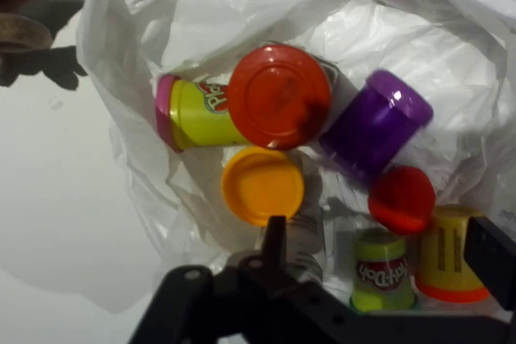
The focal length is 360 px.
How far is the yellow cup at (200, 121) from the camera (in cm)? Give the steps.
Physical size ≈ 3.9 cm
Edge pixels: (196, 83), (203, 145)
Apparent size = √((203 - 196)² + (145 - 83)²) = 62 px
Depth = focal length · physical size / apparent size = 360 · 3.9 / 62 = 22.6 cm
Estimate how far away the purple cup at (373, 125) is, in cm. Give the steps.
Physical size ≈ 6.3 cm
Edge pixels: (337, 164), (410, 87)
Apparent size = √((410 - 337)² + (164 - 87)²) = 106 px
Depth = focal length · physical size / apparent size = 360 · 6.3 / 106 = 21.4 cm
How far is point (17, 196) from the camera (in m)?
0.299
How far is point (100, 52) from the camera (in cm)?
18.6
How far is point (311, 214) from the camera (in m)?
0.248
